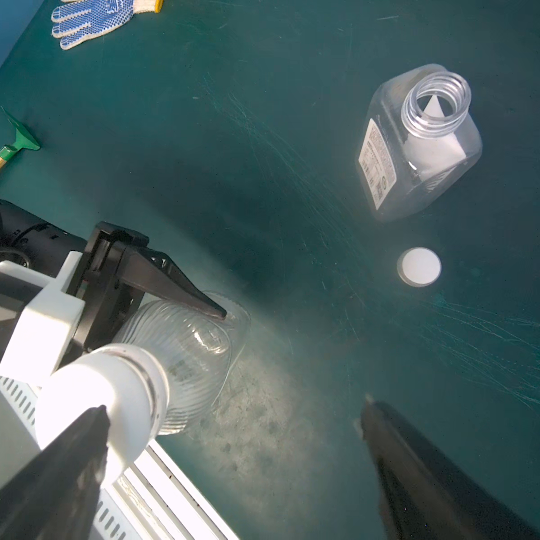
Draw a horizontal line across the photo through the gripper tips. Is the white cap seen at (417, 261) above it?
yes
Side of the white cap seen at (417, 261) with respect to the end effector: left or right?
right
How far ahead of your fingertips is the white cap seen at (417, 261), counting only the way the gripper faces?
0.233 m
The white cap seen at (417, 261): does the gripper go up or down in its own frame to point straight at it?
down
